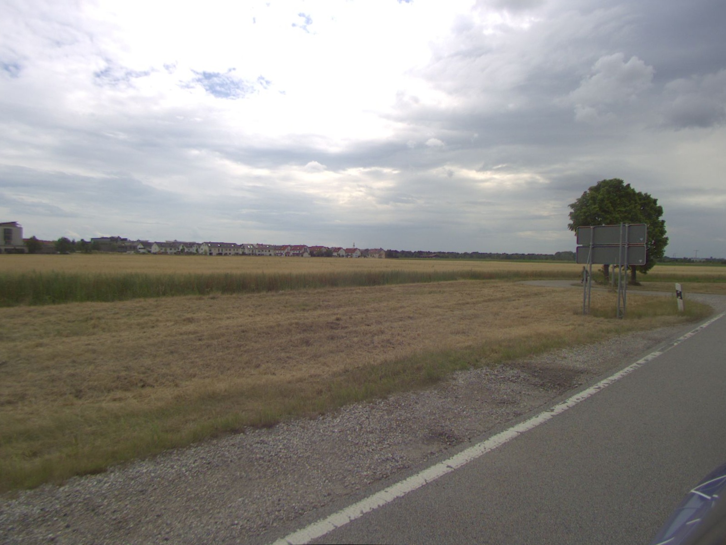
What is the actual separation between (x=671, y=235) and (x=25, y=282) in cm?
4504

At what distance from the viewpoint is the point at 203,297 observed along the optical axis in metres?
16.8

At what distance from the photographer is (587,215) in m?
36.3

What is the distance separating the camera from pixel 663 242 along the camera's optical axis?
39626mm

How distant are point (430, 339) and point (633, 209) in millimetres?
33695

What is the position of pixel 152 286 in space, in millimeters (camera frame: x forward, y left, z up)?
(17162, 8208, -533)

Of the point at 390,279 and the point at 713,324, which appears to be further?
the point at 390,279

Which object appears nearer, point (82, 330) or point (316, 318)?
point (82, 330)

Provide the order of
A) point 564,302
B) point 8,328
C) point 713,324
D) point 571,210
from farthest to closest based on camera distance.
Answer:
point 571,210
point 564,302
point 713,324
point 8,328

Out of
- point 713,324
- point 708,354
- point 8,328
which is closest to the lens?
point 708,354

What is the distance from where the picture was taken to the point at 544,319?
13457 mm

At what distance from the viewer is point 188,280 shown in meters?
18.7

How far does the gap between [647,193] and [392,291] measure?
31618mm

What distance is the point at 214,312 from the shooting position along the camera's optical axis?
12676 mm

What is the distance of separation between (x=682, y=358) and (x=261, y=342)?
281 inches

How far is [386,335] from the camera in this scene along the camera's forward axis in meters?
9.72

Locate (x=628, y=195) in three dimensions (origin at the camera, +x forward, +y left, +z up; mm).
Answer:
(36578, -20932, 5811)

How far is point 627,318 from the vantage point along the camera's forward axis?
45.1ft

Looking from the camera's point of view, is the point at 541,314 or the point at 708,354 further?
the point at 541,314

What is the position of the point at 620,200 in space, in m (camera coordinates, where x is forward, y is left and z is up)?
(36.71, -20.38, 5.54)

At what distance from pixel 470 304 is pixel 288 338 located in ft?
33.6

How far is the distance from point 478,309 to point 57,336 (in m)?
12.2

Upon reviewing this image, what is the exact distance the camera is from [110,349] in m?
7.52
